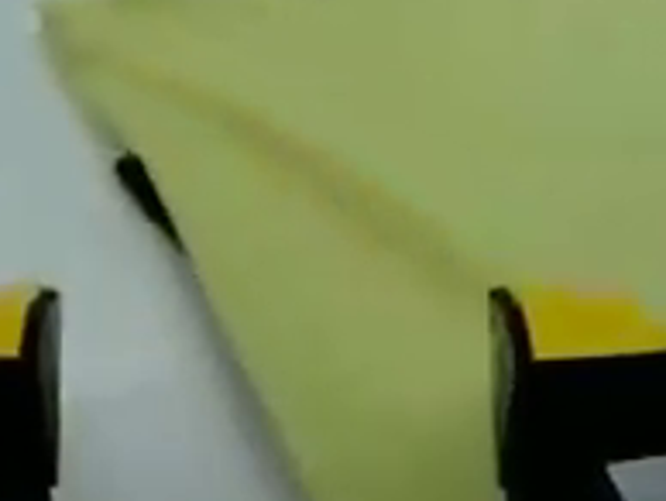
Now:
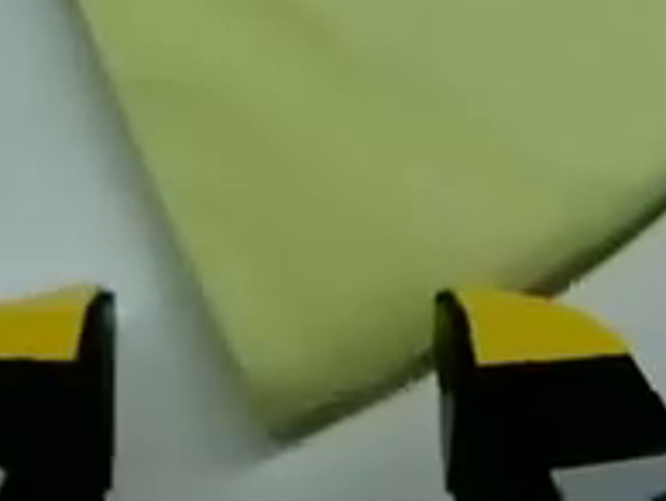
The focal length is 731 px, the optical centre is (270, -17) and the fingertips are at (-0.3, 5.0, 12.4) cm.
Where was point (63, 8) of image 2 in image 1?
[172, 262]
